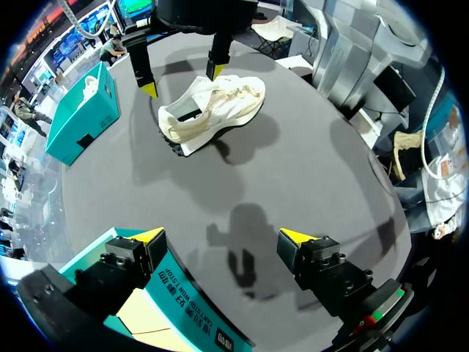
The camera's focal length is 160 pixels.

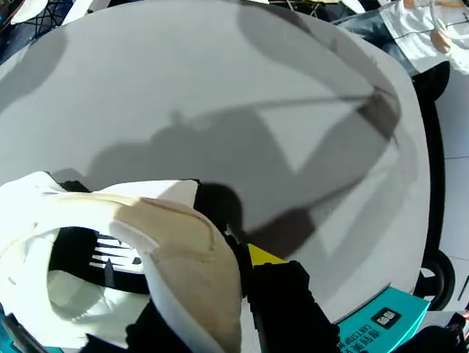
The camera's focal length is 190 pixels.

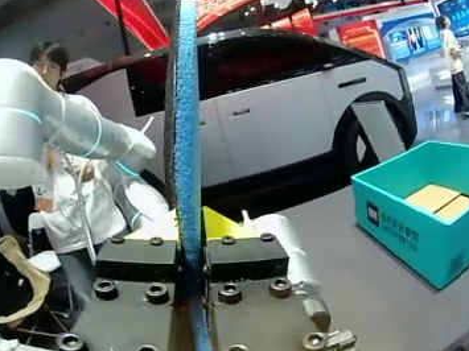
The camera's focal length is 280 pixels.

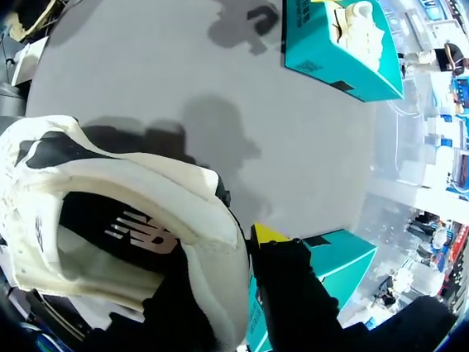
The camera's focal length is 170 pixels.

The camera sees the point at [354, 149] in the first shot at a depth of 338 millimeters.
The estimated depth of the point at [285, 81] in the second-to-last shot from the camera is 2570 millimeters.
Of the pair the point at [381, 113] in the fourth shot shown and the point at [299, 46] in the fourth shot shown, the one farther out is the point at [381, 113] in the fourth shot shown.
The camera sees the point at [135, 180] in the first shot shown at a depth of 329 millimeters.
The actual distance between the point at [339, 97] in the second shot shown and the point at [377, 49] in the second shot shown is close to 302 millimeters.
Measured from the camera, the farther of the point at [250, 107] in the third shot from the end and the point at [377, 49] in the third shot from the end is the point at [377, 49] in the third shot from the end.
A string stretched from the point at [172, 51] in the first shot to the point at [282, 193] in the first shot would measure 783 millimeters.
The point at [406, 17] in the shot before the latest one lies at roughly 5302 millimeters from the camera.
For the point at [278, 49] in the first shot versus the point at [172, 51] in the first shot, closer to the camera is the point at [172, 51] in the first shot.
